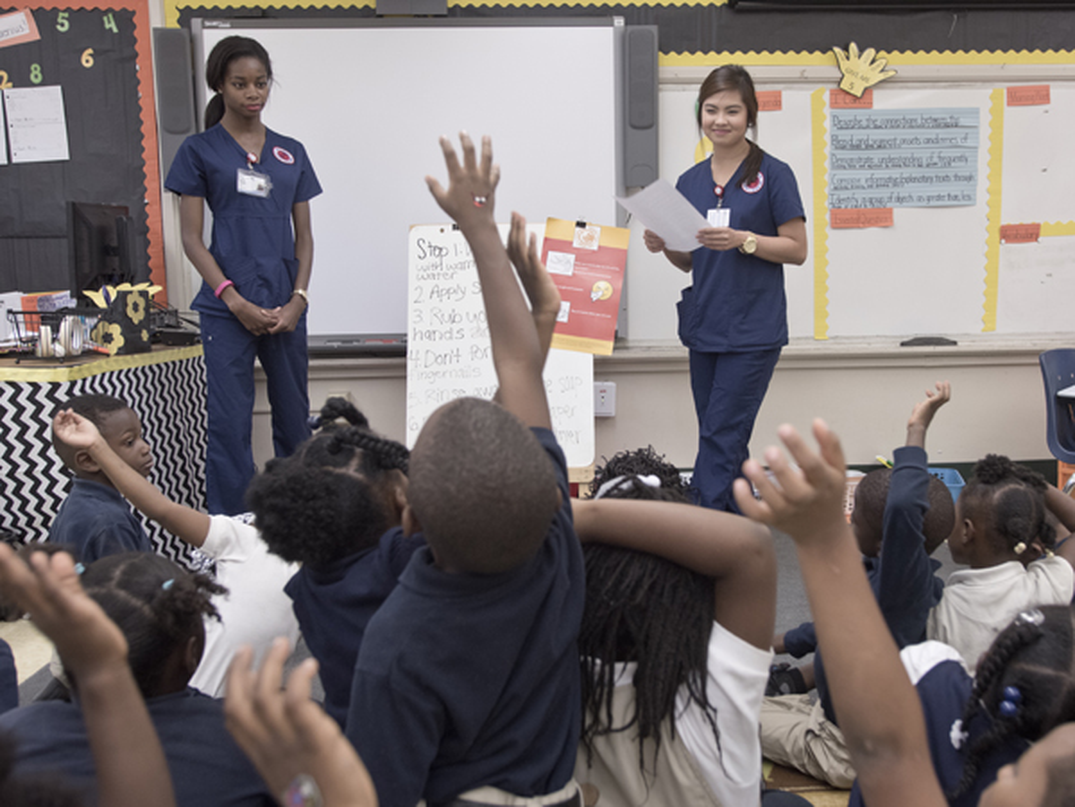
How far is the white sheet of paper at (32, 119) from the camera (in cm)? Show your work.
Endpoints: (30, 87), (39, 162)
Physical size ≈ 29.6 cm
Size in pixels = √((39 − 30)² + (162 − 87)²) = 76 px
Focal length ≈ 830 px
Depth = focal length × physical size ÷ size in pixels = 830 × 29.6 ÷ 76 = 323.3 cm
